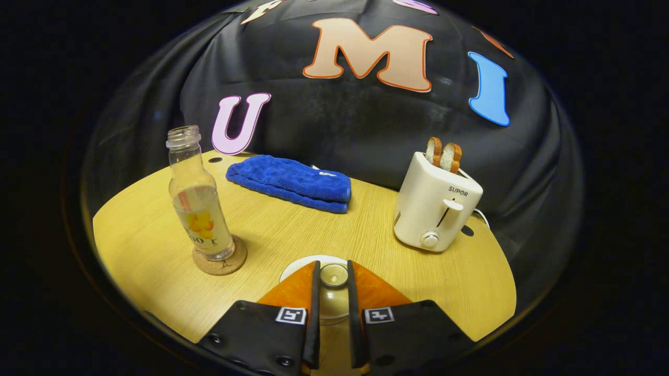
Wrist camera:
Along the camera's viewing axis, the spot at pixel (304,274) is 12 cm out.
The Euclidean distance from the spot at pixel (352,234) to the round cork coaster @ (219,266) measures 24 cm.
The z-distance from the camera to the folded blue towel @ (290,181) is 39 cm.
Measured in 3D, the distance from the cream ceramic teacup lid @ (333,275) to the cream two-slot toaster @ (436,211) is 20 cm.
